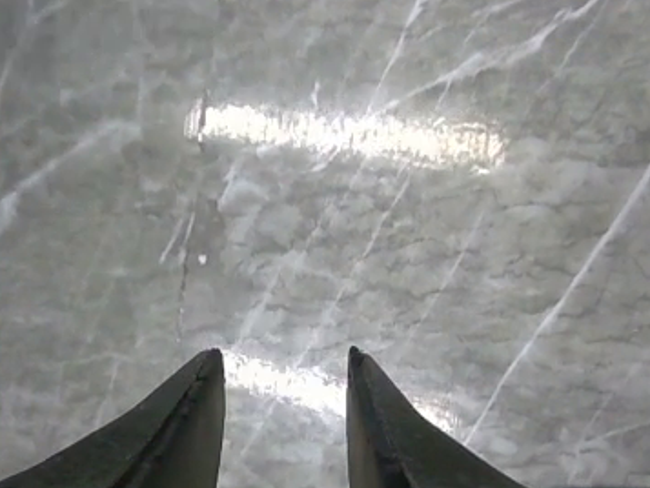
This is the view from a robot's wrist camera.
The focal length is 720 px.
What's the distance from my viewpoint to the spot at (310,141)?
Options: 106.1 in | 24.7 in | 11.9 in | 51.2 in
11.9 in
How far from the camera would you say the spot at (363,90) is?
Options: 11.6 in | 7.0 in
11.6 in
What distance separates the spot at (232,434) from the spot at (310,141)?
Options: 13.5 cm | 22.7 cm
13.5 cm
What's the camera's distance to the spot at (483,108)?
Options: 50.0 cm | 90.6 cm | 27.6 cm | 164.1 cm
27.6 cm
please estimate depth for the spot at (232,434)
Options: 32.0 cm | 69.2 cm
32.0 cm
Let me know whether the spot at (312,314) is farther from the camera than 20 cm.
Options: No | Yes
Yes
